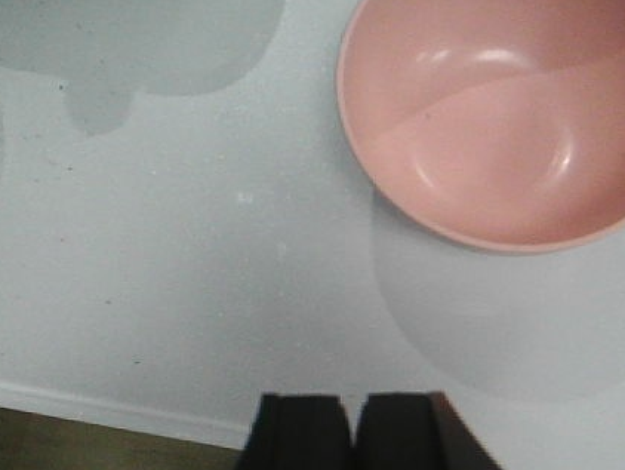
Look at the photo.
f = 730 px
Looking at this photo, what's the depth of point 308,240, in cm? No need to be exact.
33 cm
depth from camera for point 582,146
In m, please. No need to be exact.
0.31 m
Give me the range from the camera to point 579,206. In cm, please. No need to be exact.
30 cm
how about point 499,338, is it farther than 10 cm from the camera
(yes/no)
Yes
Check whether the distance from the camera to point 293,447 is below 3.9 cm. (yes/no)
No
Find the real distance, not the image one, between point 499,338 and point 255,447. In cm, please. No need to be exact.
23 cm
